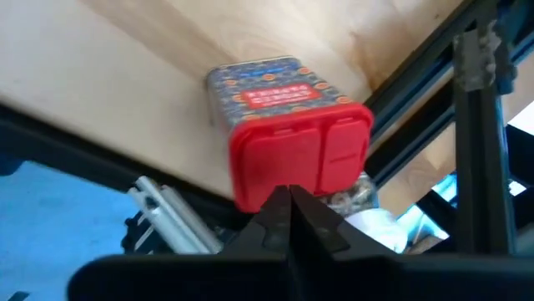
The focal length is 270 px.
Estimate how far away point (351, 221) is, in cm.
13.1
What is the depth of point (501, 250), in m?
0.124
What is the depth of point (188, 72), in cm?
16.3
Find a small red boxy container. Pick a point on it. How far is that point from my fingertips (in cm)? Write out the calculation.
Where the fingertips would meet: pixel (292, 197), depth ≈ 10.9 cm
Small red boxy container: pixel (295, 126), depth ≈ 10.9 cm
Ahead = object depth - fingertip depth = 10.9 - 10.9 = 0.0 cm
Right of the fingertips ≈ 0.1 cm
Down from the fingertips ≈ -2.8 cm
Straight-line distance = √(ahead² + right² + down²) = √(0.0² + 0.1² + (-2.8)²) = 2.8 cm
